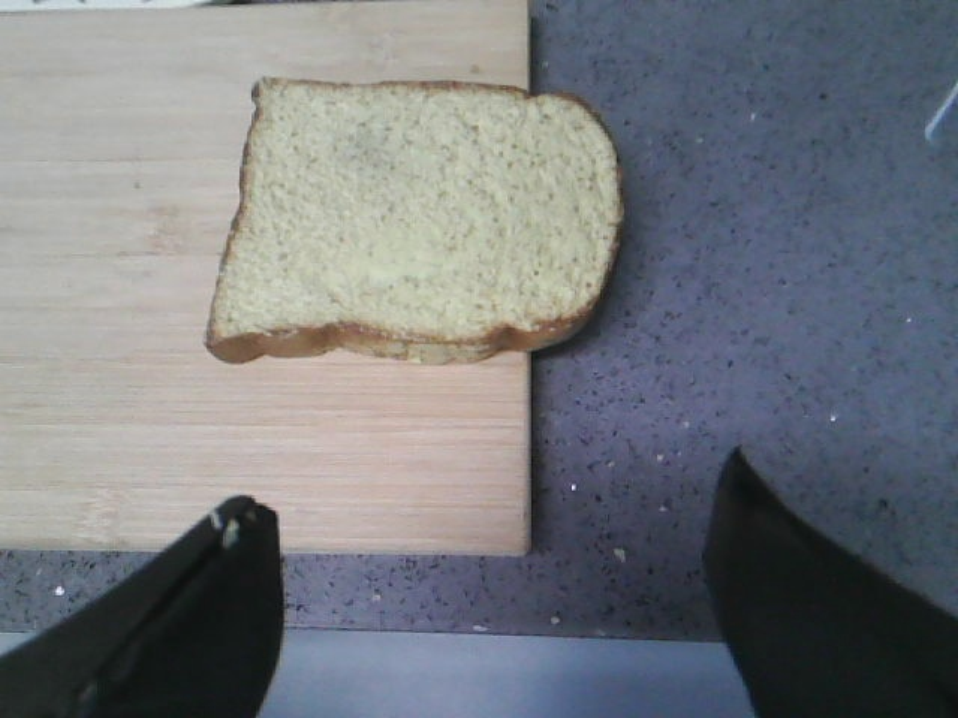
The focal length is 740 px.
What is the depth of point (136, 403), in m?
0.265
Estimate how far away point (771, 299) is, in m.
0.279
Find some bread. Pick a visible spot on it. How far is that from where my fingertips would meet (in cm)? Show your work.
Where the fingertips would meet: pixel (493, 543), depth ~ 11.7 cm
Bread: pixel (430, 223), depth ~ 26.5 cm
Forward = object depth - fingertip depth = 26.5 - 11.7 = 14.8 cm
Right of the fingertips ~ -1.9 cm
Down from the fingertips ~ -7.4 cm
Total distance = sqrt(forward**2 + right**2 + down**2) = sqrt(14.8**2 + (-1.9)**2 + (-7.4)**2) = 16.7 cm
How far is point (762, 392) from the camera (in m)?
0.266
